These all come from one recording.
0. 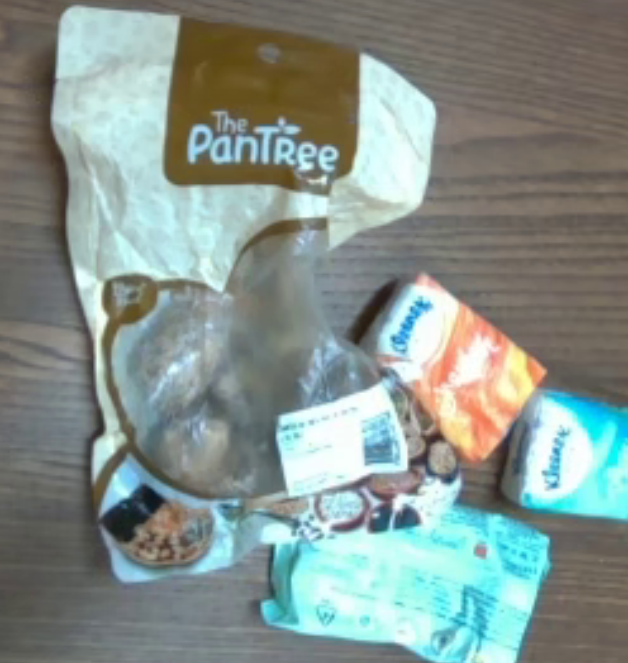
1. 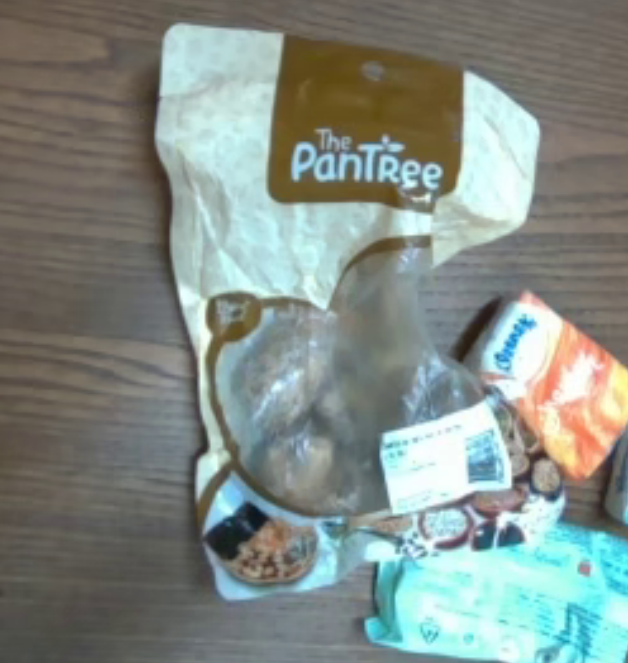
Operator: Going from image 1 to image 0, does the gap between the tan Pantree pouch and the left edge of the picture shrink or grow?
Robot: shrink
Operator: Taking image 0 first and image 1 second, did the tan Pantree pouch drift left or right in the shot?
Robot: right
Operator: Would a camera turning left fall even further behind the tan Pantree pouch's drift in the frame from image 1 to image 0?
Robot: no
